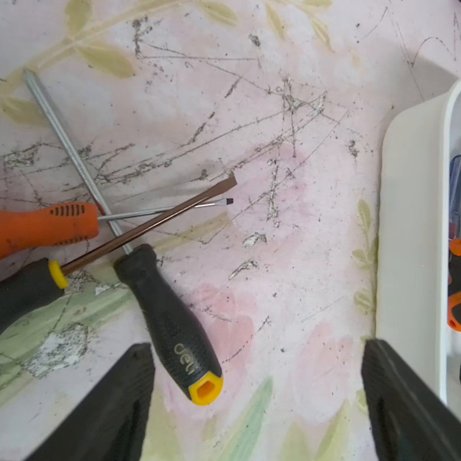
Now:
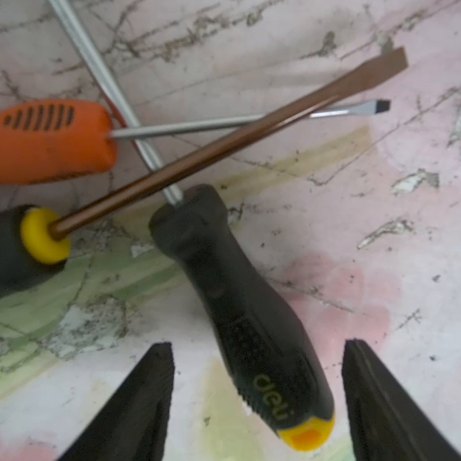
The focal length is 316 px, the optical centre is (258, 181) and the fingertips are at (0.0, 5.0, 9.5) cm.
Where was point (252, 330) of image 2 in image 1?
[173, 318]
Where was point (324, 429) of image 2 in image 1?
[216, 383]
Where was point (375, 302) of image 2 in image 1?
[243, 313]
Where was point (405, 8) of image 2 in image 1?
[236, 159]
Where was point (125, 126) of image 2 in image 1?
[104, 214]
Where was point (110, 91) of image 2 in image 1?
[97, 197]
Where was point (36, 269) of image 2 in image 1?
[57, 289]
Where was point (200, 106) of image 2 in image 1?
[141, 205]
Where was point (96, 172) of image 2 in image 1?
[91, 236]
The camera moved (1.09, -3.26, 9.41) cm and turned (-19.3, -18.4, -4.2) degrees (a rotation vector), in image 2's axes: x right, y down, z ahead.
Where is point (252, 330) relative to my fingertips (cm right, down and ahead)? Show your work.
In image 1: (173, 318)
Lens distortion: small
Corrected for the turn = (173, 318) rotated by (19.3, 18.4, 4.2) degrees = (275, 199)
Disparity in y = 199 − 330 = -131 px
Pixels from centre = 199 − 181 = 18 px
Depth = (focal length × move down − pixels from centre × move ahead) ÷ disparity = (316 × (-3.26) − 18 × 9.41) ÷ (-131) = (-1030.16 − 169.38) ÷ (-131) = -1199.54 ÷ (-131) = 9.2 cm
Right of the camera ≈ -0.2 cm
Down from the camera ≈ 4.0 cm
From the fingertips = (right, down, depth) − fingertips = (-0.2, 4.0, 9.2) − (0.0, 5.0, 9.5) = (-0.2, -1.0, -0.3) cm
Would the fingertips close on that exact spot? maybe
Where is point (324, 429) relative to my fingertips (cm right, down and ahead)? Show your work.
In image 1: (216, 383)
Lens distortion: small
Corrected for the turn = (216, 383) rotated by (19.3, 18.4, 4.2) degrees = (309, 256)
Disparity in y = 256 − 429 = -173 px
Pixels from centre = 256 − 181 = 75 px
Depth = (focal length × move down − pixels from centre × move ahead) ÷ disparity = (316 × (-3.26) − 75 × 9.41) ÷ (-173) = (-1030.16 − 705.75) ÷ (-173) = -1735.91 ÷ (-173) = 10.0 cm
Right of the camera ≈ 2.1 cm
Down from the camera ≈ 7.4 cm
From the fingertips = (right, down, depth) − fingertips = (2.1, 7.4, 10.0) − (0.0, 5.0, 9.5) = (2.1, 2.4, 0.5) cm
Would the fingertips close on that exact spot? no
